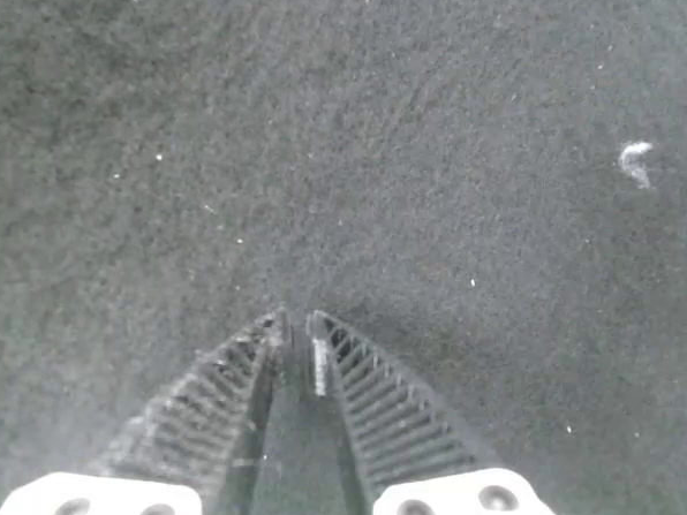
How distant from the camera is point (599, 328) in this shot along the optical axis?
0.464 feet

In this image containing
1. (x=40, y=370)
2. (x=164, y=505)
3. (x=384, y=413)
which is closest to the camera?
(x=164, y=505)

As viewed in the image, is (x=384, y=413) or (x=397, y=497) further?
(x=384, y=413)

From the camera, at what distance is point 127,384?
0.128 metres

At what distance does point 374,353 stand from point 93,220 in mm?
76

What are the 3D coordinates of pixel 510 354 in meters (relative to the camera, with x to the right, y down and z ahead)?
(0.044, 0.025, 0.139)

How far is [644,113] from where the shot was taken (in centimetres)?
14.4

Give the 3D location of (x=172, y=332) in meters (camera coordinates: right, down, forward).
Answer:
(-0.043, 0.019, 0.130)

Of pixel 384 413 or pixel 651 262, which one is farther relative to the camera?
pixel 651 262

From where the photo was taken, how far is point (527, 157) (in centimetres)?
14.0

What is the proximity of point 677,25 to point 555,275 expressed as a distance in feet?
0.256

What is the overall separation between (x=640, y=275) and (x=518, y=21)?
0.075m

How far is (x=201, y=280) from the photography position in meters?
0.130

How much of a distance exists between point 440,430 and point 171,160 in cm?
8.9

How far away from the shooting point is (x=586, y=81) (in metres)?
0.142

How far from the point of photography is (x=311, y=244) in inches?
5.24

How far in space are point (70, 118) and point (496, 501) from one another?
4.87 inches

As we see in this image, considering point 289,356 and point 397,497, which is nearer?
point 397,497

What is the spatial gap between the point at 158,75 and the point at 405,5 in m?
0.066

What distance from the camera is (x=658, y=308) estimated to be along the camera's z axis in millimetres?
143

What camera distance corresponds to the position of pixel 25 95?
0.126m

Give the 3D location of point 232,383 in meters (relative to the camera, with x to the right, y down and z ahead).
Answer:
(-0.022, 0.025, 0.102)

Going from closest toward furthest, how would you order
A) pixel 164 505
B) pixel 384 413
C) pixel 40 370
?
pixel 164 505 < pixel 384 413 < pixel 40 370
